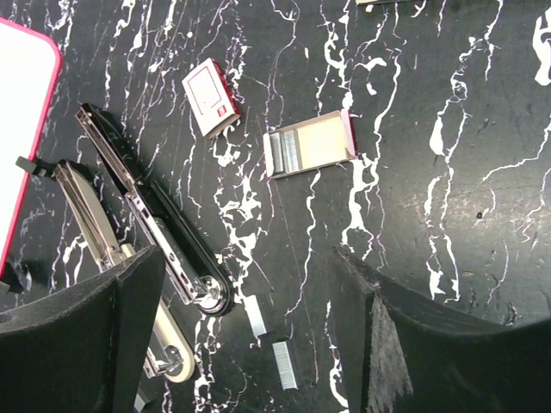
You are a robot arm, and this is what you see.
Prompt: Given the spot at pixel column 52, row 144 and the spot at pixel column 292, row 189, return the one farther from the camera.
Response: It's the spot at pixel column 52, row 144.

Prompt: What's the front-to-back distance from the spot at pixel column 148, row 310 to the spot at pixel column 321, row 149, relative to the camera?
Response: Something like 16.9 cm.

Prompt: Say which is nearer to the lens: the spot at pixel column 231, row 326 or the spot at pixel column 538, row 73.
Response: Pretty sure it's the spot at pixel column 538, row 73.

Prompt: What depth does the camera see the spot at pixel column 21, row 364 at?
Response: Looks like 6.1 cm.

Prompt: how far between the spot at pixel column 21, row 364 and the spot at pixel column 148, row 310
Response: Roughly 7.2 cm in a straight line.

